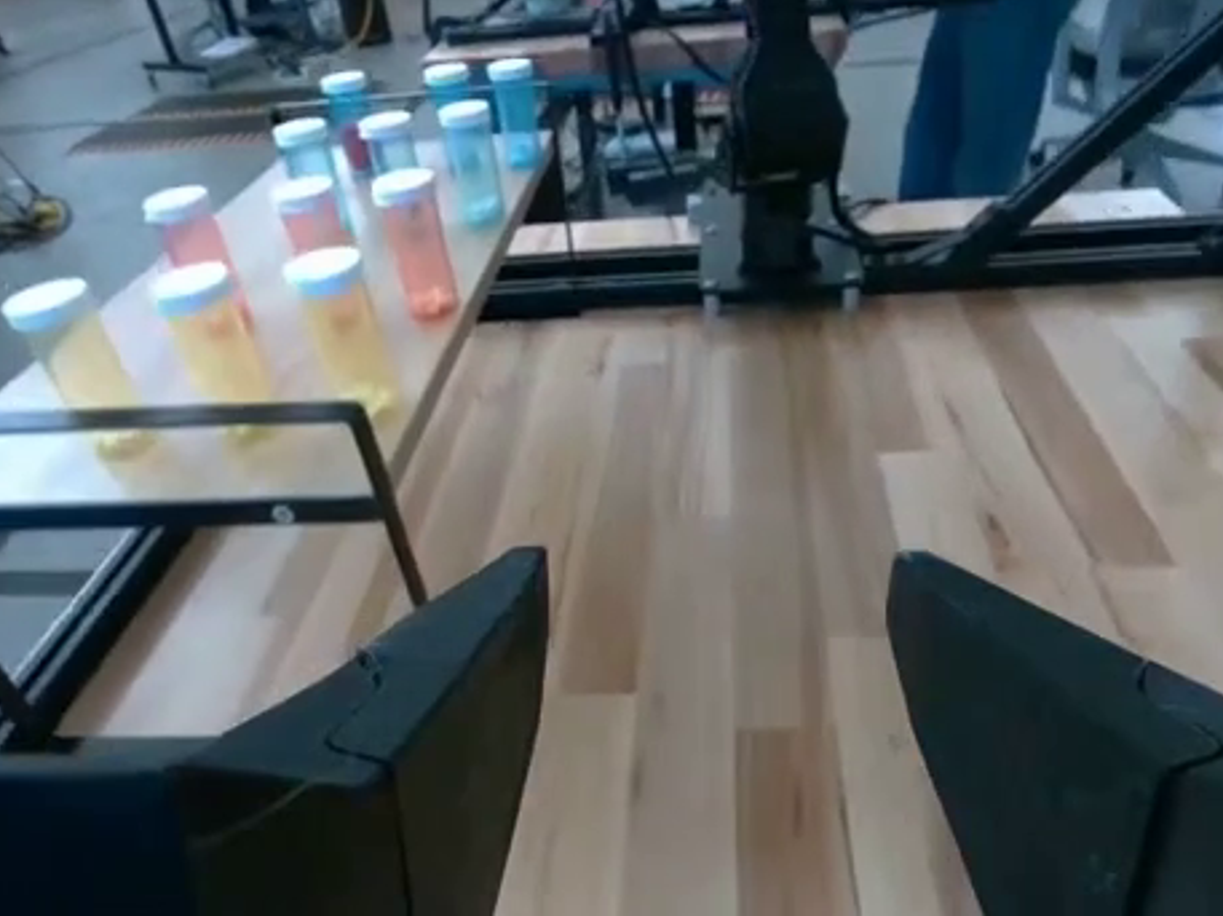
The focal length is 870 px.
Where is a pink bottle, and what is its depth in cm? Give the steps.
Pixel: (402, 191)
Edge pixels: (399, 170), (430, 316)
Size in pixels = √((430 - 399)² + (316 - 170)²) = 149 px
Actual size ≈ 6.4 cm
Distance = focal length · actual size / size in pixels = 870 · 6.4 / 149 = 37.4 cm
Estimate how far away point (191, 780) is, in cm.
3.6
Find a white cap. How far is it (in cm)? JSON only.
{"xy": [46, 303], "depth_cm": 29.2}
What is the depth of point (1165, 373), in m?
0.557
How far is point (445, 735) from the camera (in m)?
0.067
